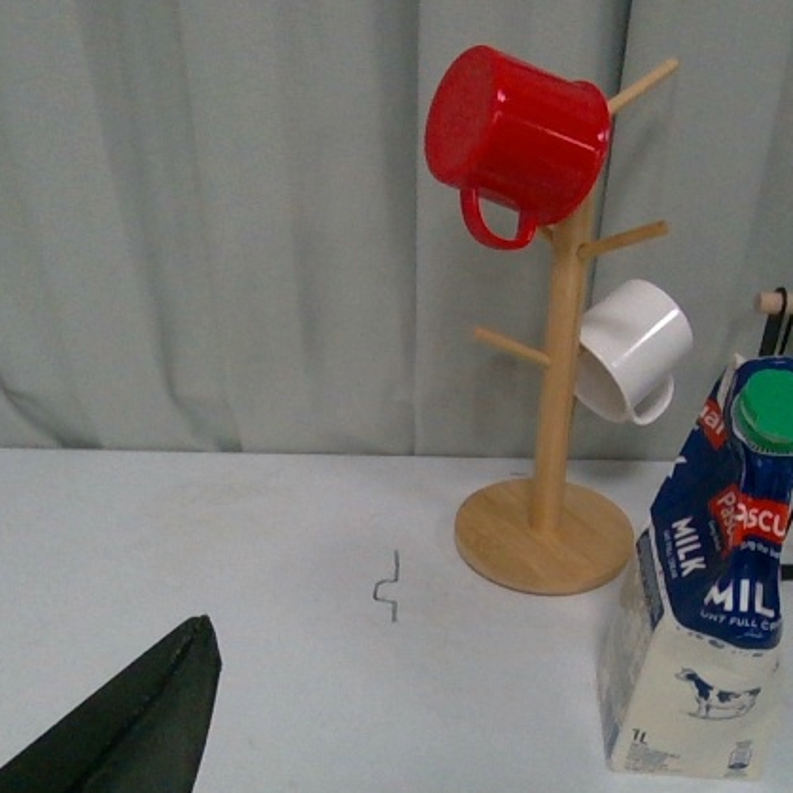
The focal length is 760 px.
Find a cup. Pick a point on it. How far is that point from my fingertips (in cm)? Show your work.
Where the fingertips would meet: pixel (511, 625), depth ≈ 10.2 cm
Cup: pixel (517, 133), depth ≈ 34.9 cm
Forward = object depth − fingertip depth = 34.9 − 10.2 = 24.7 cm
Right of the fingertips ≈ 2.5 cm
Down from the fingertips ≈ -17.5 cm
Straight-line distance = √(forward² + right² + down²) = √(24.7² + 2.5² + (-17.5)²) = 30.4 cm
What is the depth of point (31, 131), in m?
0.458
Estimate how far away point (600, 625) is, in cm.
47.0
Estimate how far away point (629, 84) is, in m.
0.450
